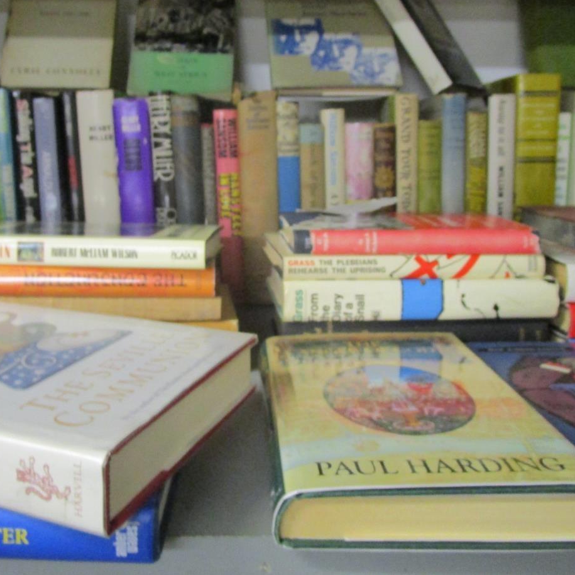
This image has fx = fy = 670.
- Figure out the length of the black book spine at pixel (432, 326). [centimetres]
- 20.7 cm.
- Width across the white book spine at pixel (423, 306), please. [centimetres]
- 2.7 cm.
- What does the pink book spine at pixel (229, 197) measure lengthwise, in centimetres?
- 17.0 cm.
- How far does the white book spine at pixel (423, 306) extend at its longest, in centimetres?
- 20.5 cm.
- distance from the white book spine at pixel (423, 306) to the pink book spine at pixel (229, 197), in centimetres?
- 20.6 cm.
